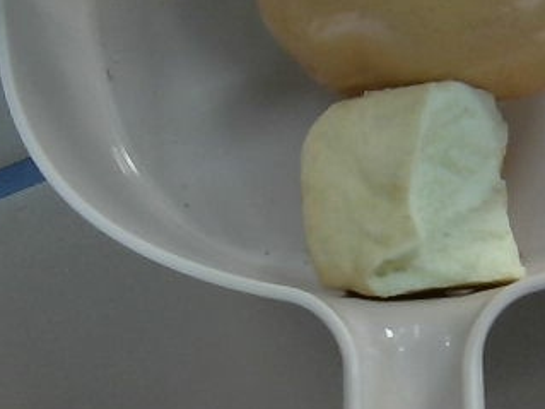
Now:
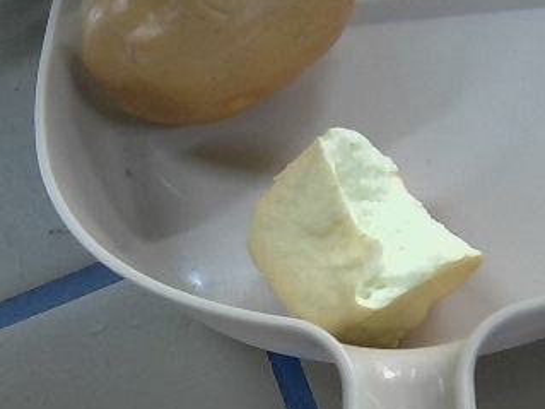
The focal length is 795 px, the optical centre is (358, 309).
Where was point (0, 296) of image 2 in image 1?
[21, 154]
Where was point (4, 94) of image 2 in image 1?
out of view
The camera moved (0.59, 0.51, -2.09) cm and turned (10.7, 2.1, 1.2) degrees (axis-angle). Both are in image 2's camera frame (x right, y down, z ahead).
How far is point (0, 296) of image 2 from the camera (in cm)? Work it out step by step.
Match in image 1: (21, 154)
Lens distortion: small
Corrected for the turn = (21, 154) rotated by (-10.7, -2.1, -1.2) degrees = (-9, 310)
Shift in y = 310 - 296 = 14 px
Pixels from centre = 310 - 309 = 1 px
Depth = (focal length * move down - pixels from centre * move ahead) / shift = (795 * 0.51 - 1 * (-2.09)) / 14 = (405.45 - (-2.09)) / 14 = 407.54 / 14 = 29.1 cm
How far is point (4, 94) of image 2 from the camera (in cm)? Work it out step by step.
Match in image 1: out of view, so can't triangulate
Depth by eye ~ 31.4 cm
